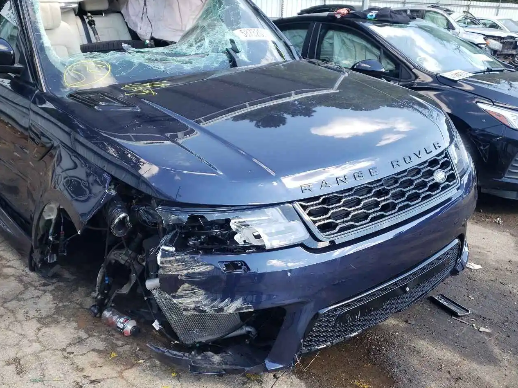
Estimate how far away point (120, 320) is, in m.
2.88
